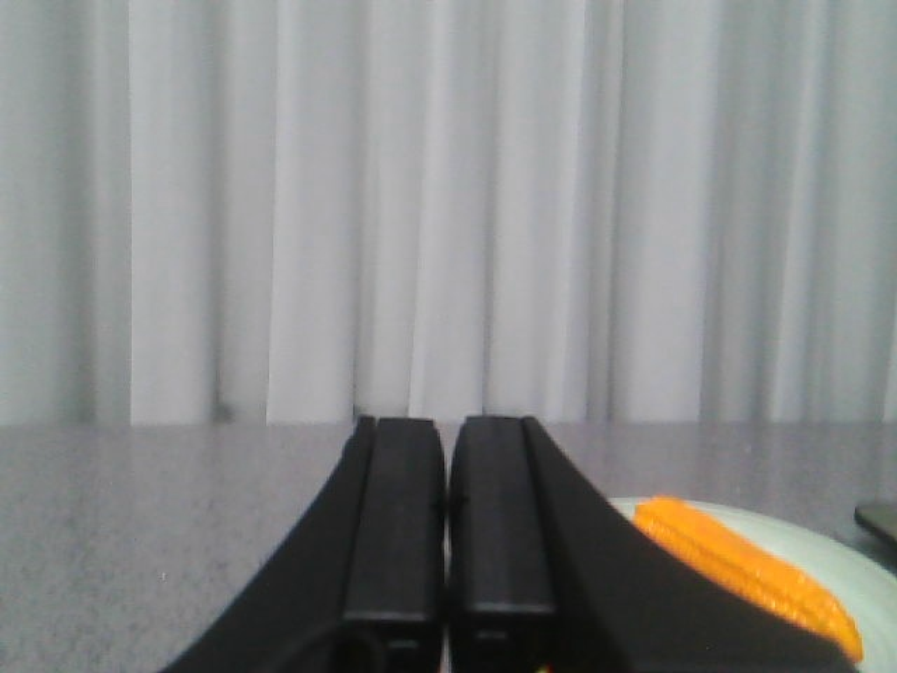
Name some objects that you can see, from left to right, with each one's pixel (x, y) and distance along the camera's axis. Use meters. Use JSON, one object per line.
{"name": "white curtain", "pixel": [247, 211], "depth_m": 0.718}
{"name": "orange toy carrot", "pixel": [693, 536], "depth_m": 0.360}
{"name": "light green plate", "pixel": [868, 592], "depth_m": 0.360}

